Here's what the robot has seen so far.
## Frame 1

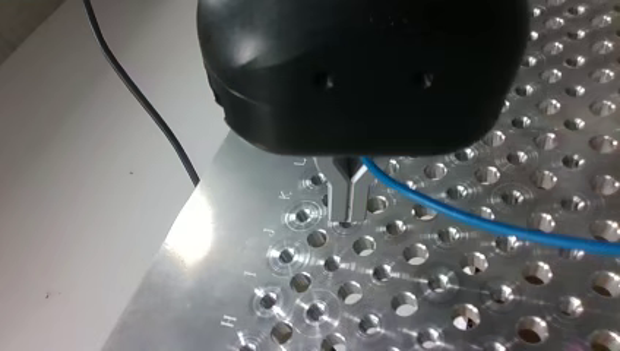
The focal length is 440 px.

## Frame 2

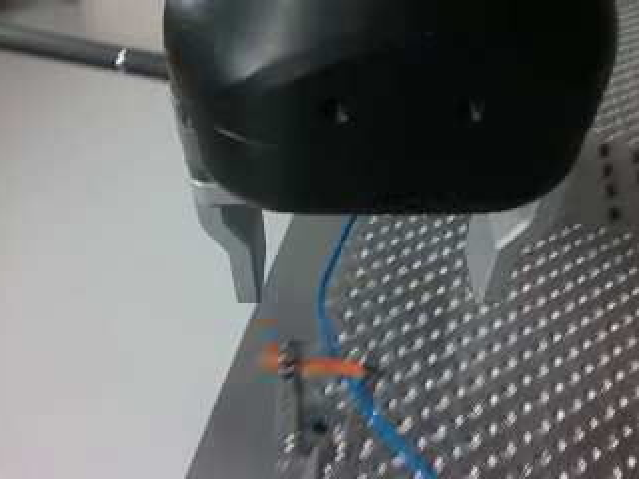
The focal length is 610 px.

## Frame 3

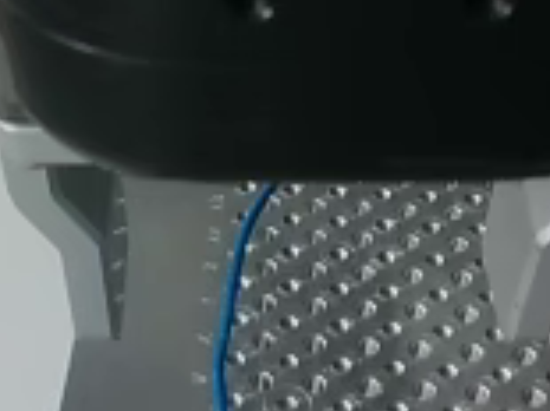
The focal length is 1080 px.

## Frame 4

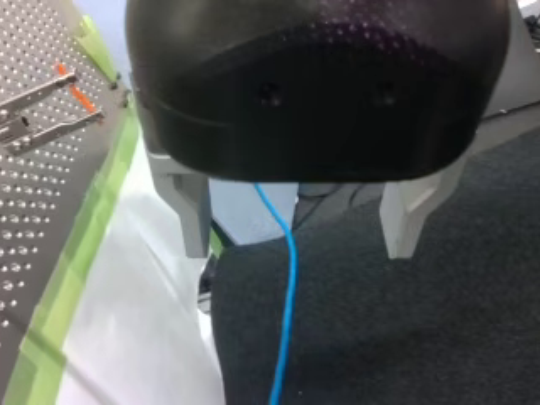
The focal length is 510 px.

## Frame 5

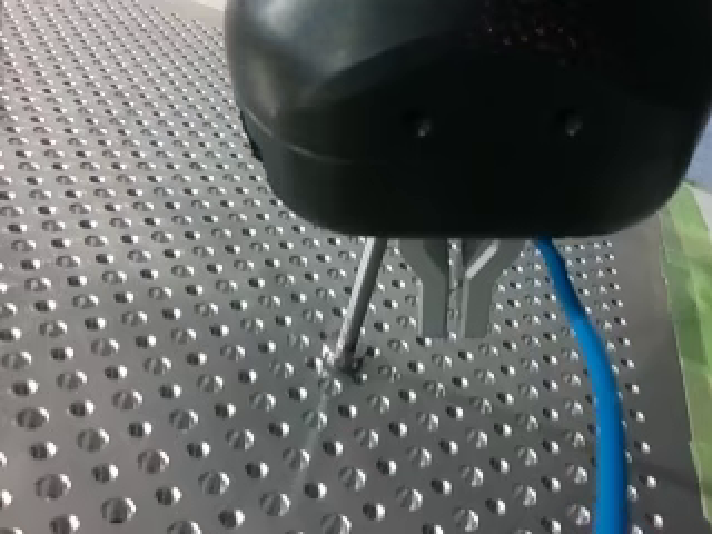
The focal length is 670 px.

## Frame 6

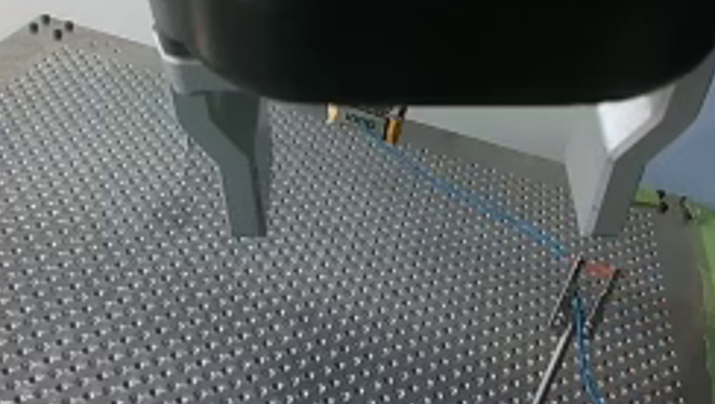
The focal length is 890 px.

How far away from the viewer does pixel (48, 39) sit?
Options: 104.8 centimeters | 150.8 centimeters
104.8 centimeters
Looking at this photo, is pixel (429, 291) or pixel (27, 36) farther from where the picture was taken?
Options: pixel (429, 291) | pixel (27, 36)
pixel (27, 36)
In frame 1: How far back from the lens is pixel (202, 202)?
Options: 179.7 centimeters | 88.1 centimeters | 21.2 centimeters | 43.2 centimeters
21.2 centimeters
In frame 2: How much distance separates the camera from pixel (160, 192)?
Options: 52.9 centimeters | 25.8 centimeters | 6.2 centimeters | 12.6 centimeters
52.9 centimeters
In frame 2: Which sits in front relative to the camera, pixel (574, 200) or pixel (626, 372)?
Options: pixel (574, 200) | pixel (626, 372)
pixel (626, 372)
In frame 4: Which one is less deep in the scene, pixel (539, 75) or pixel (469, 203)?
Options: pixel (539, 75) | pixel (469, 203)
pixel (469, 203)
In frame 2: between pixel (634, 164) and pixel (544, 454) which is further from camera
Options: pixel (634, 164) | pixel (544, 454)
pixel (634, 164)
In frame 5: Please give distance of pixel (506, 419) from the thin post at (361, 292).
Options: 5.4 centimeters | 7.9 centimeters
7.9 centimeters
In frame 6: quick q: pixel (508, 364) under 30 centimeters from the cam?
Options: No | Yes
No
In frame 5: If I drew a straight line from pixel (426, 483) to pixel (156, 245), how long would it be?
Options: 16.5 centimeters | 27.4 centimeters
16.5 centimeters
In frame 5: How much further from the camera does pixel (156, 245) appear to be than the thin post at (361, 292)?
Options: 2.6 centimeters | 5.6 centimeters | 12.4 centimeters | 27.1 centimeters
5.6 centimeters
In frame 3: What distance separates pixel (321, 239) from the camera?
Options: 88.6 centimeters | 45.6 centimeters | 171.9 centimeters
45.6 centimeters
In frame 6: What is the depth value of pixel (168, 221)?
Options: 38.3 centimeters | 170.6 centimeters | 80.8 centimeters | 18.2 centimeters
80.8 centimeters
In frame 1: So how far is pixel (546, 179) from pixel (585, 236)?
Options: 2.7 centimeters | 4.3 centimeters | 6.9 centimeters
2.7 centimeters
